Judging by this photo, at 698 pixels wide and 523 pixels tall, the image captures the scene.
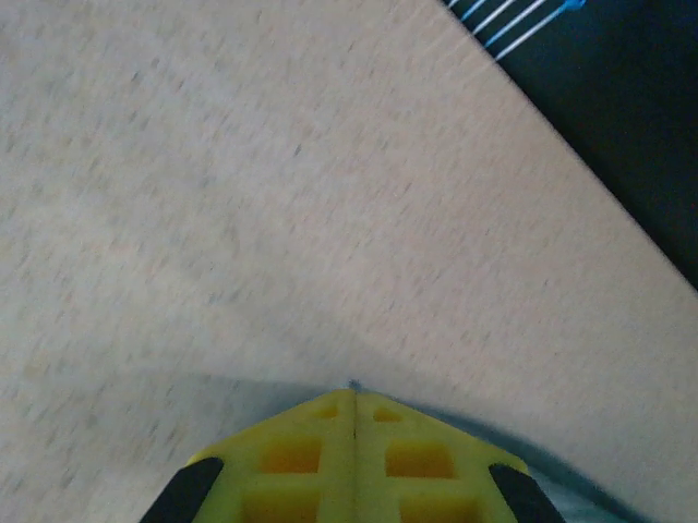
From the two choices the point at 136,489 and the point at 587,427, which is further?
the point at 587,427

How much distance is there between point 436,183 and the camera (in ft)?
1.158

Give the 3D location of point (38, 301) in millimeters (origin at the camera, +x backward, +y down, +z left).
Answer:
(-196, 19, 145)

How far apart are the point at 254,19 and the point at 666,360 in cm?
56.6

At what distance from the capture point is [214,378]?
23.0cm

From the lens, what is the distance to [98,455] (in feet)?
0.644

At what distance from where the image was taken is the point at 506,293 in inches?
14.59

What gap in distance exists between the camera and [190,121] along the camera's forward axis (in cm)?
25.3

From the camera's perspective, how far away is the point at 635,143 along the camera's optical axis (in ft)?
1.519

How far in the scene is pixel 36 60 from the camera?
0.217m

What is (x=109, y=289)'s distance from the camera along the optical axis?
213 mm

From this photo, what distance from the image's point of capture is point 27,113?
21.0cm

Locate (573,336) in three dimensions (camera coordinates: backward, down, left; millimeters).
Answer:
(-410, 73, -218)

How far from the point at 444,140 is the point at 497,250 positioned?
108 millimetres

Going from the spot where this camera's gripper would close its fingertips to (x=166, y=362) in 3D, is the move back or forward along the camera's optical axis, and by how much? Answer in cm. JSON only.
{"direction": "forward", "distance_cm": 12.7}

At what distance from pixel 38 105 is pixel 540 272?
39.9 centimetres

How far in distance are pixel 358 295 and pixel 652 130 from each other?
0.385 m

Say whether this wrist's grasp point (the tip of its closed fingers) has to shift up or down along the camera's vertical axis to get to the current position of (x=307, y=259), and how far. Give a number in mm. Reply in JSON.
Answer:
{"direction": "up", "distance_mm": 35}

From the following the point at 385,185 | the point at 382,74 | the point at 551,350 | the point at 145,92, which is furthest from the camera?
the point at 551,350

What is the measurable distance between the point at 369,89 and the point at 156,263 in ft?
0.694

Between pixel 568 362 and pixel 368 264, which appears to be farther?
pixel 568 362

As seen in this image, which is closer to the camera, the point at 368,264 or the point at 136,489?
the point at 136,489

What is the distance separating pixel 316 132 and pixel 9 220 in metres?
0.186

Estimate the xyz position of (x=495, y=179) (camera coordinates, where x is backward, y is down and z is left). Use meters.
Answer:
(-0.396, -0.076, -0.137)

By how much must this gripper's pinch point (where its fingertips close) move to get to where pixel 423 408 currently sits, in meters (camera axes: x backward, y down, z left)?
(-0.206, 0.070, -0.052)

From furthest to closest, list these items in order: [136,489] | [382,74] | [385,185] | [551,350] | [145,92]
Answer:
[551,350]
[382,74]
[385,185]
[145,92]
[136,489]

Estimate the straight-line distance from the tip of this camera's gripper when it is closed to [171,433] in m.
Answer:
0.161
